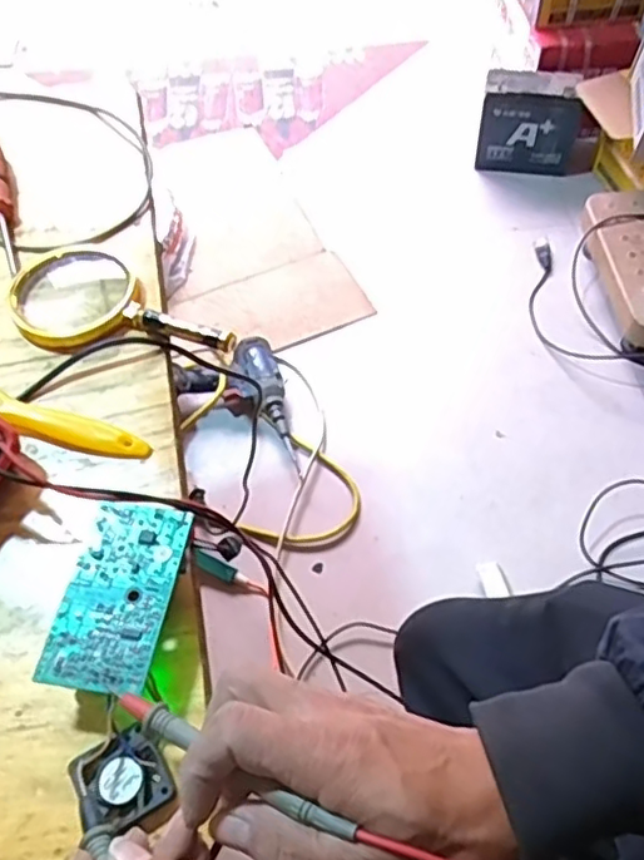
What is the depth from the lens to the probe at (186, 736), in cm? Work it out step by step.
Edges: (118, 698), (352, 841)
Actual size across the line of sight ≈ 11.5 cm
Size in pixels = sqrt((352 - 118)^2 + (841 - 698)^2) = 274 px
Focal length ≈ 730 px
Depth = focal length * actual size / size in pixels = 730 * 11.5 / 274 = 30.6 cm
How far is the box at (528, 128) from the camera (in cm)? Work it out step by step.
Edges: (480, 122), (582, 122)
Actual size across the line of sight ≈ 19.6 cm
Size in pixels = 582 - 480 = 102 px
Depth = focal length * actual size / size in pixels = 730 * 19.6 / 102 = 140.3 cm
